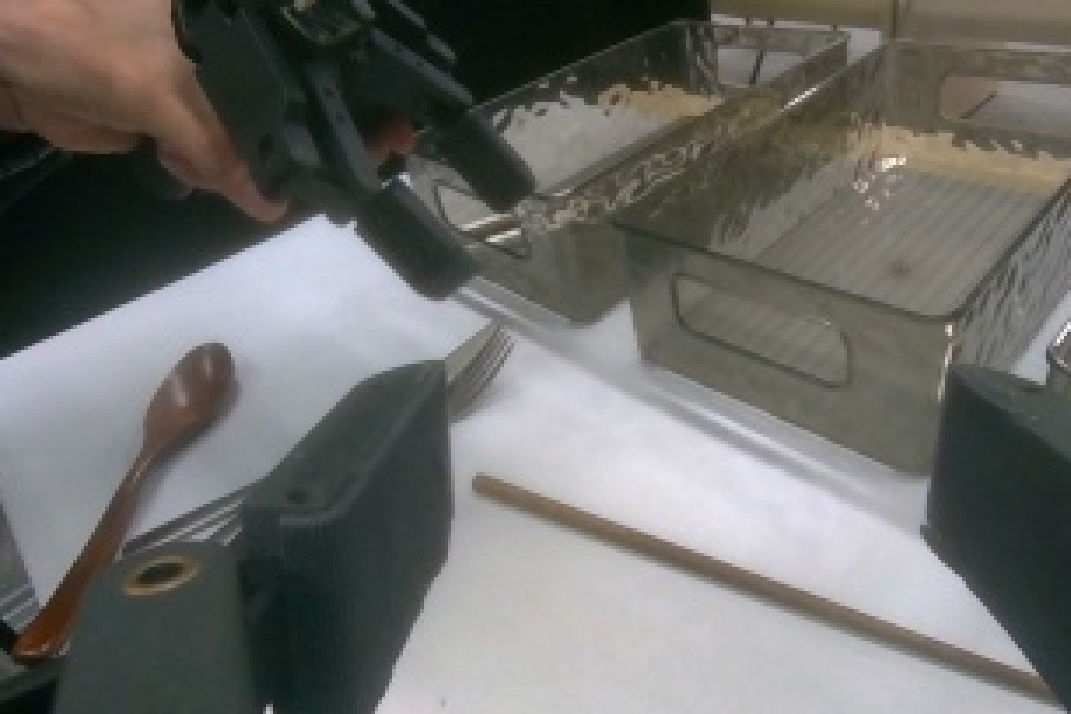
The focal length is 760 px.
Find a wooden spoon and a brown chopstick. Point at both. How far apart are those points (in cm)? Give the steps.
Wooden spoon: pixel (145, 463), depth ~ 36.2 cm
Brown chopstick: pixel (757, 582), depth ~ 26.6 cm
Difference in the image plane ~ 27.7 cm
Depth difference = 36.2 - 26.6 = 9.6 cm
Distance = sqrt(difference in the image plane**2 + depth difference**2) = sqrt(27.7**2 + 9.6**2) = 29.3 cm
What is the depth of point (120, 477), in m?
0.368
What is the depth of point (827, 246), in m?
0.428
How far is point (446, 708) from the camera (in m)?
0.248
